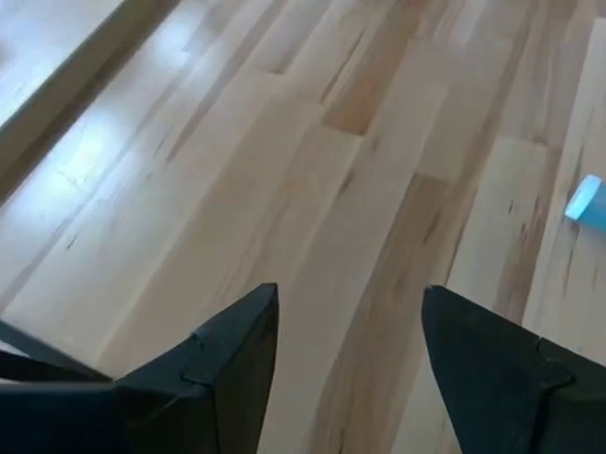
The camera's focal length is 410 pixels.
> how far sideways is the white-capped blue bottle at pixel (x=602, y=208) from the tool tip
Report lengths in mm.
150 mm to the right.
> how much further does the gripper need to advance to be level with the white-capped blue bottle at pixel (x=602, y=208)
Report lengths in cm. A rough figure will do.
13 cm.
